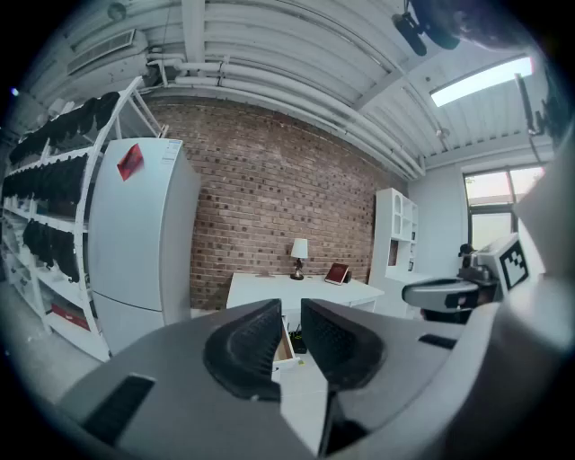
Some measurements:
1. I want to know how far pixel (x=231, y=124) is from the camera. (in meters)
Estimated at 1.112 meters.
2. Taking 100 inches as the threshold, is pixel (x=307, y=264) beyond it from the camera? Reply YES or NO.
NO
